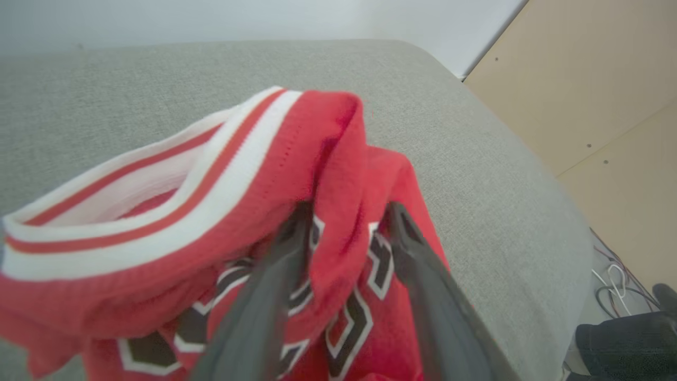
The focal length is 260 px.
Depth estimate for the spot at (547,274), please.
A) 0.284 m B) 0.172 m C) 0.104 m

A)

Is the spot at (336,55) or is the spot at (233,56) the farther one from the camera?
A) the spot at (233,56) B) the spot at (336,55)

B)

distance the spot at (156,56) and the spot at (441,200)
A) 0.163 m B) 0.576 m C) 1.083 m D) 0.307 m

D)

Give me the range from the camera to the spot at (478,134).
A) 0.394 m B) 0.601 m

A)

